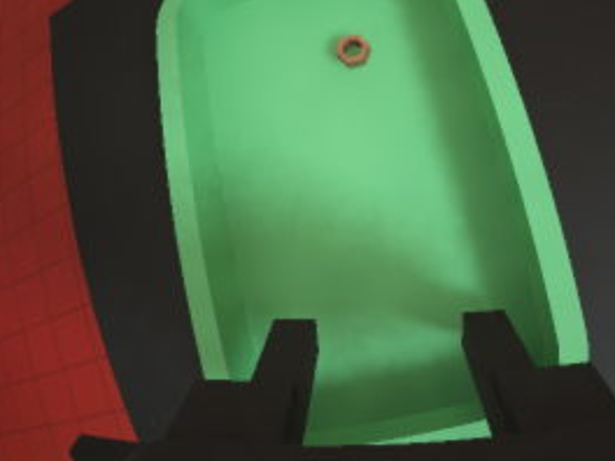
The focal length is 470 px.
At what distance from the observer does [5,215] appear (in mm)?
196

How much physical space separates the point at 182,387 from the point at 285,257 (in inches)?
2.39

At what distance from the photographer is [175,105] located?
14.0cm

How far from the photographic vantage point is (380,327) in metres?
0.14

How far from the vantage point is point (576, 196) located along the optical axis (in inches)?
4.95

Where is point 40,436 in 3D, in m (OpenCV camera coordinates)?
(-0.124, 0.092, 0.179)

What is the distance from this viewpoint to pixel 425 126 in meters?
0.14

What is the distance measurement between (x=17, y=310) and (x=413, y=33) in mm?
201

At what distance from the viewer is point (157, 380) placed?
6.30 inches

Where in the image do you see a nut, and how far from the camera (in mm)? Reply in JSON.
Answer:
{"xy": [348, 45], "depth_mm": 146}

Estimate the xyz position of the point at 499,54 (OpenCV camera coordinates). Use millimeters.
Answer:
(51, -48, 114)

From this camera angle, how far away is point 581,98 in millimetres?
128

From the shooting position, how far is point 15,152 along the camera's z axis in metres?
0.20

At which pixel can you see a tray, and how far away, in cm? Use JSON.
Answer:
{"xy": [357, 173], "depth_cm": 14.3}

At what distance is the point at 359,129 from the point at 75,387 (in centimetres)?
15.2
